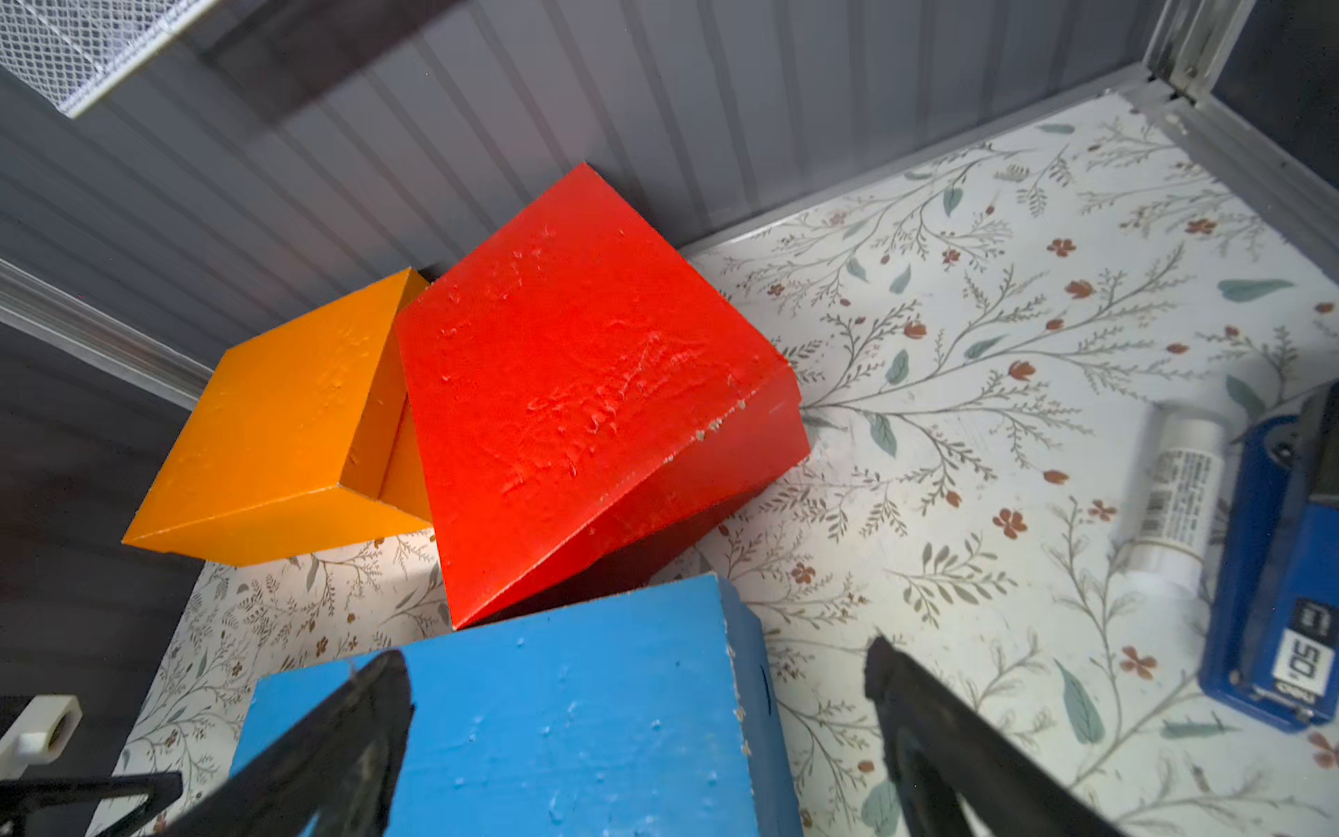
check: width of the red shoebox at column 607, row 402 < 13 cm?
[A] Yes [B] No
B
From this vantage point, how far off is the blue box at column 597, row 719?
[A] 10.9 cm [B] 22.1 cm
B
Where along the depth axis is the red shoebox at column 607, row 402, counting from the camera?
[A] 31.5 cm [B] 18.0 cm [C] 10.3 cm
A
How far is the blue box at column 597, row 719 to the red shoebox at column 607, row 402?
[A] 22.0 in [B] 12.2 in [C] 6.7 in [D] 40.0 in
C
